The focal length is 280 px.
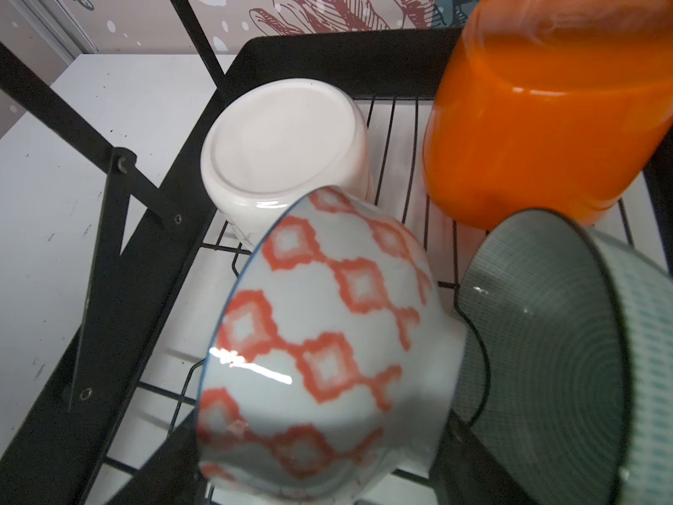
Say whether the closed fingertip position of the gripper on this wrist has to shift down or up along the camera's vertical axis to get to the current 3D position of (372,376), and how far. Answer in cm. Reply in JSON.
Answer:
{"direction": "up", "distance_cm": 2.2}

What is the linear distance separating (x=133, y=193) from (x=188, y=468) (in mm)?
128

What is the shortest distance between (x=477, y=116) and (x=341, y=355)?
126 mm

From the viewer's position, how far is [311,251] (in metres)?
0.070

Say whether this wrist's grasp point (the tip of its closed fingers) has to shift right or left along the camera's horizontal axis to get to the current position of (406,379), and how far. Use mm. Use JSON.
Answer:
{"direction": "right", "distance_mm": 23}

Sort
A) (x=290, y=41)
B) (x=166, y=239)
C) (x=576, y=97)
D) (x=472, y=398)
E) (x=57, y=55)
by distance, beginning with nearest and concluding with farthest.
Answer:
1. (x=576, y=97)
2. (x=472, y=398)
3. (x=166, y=239)
4. (x=290, y=41)
5. (x=57, y=55)

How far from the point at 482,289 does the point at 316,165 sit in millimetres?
105

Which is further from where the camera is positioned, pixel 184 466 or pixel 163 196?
pixel 163 196

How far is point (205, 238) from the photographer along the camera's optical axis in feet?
0.668

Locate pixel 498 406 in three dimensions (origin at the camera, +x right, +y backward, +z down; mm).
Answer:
(75, -138, 67)

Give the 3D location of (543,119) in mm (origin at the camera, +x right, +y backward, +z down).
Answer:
(86, -122, -52)

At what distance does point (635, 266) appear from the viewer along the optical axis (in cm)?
7.4

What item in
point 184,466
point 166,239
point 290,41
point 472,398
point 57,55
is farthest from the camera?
point 57,55

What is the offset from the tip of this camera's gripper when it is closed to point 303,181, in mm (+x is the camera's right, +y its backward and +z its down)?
(-11, -52, -84)

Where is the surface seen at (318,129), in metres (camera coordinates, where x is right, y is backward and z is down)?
(-0.011, -0.161, -0.066)

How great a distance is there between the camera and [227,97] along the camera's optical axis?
0.658ft

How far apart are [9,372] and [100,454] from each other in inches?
5.42

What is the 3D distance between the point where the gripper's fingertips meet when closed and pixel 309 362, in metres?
0.041

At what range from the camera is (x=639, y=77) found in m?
0.111

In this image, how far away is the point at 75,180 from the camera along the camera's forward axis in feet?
0.954

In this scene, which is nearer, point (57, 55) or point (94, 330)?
point (94, 330)

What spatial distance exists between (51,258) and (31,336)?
2.71 inches

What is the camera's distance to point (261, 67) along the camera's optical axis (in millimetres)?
231

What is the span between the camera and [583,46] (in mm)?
121

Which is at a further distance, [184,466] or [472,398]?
[472,398]

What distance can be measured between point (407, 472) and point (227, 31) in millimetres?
481

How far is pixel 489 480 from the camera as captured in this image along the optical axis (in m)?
0.060
